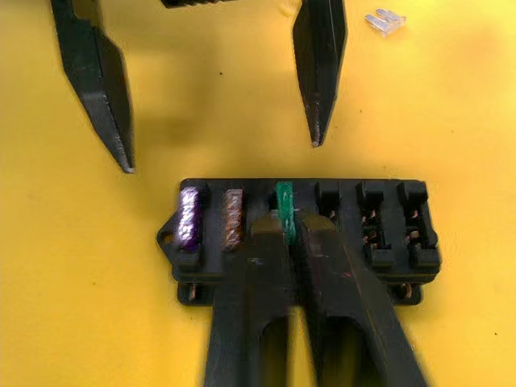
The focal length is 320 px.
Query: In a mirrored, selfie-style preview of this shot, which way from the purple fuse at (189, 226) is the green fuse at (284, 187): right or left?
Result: Left.
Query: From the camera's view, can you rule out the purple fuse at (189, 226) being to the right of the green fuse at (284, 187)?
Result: Yes.
